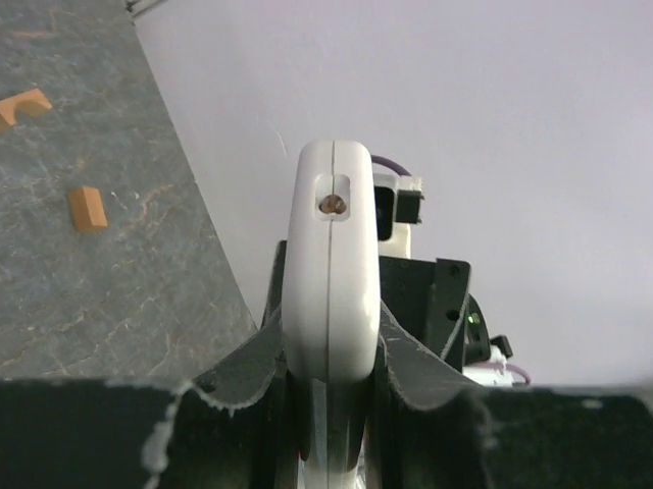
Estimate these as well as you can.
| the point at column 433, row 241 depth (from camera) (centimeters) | 81.2 |
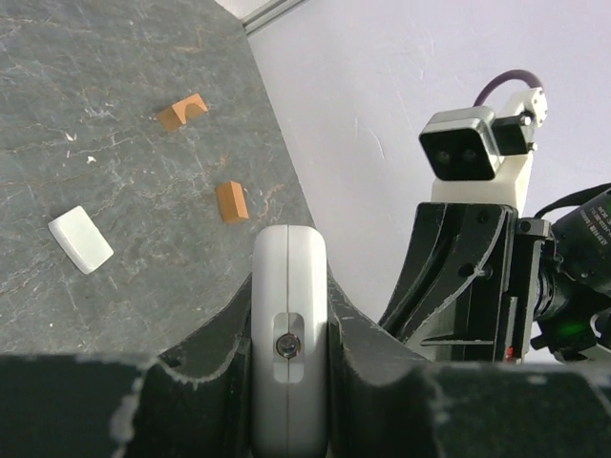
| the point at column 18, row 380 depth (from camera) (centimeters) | 3.3 |
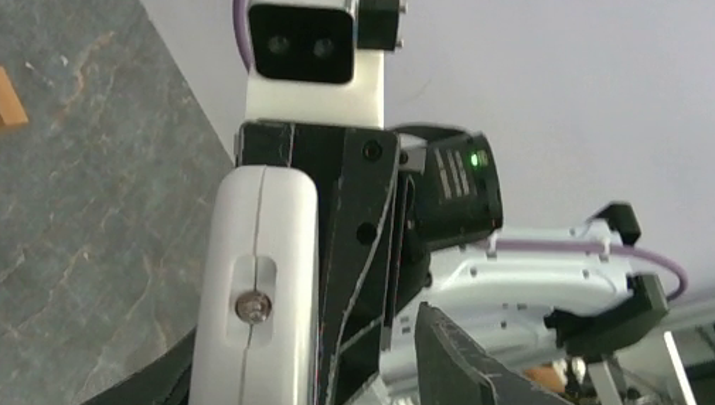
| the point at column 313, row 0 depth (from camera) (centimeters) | 23.1 |
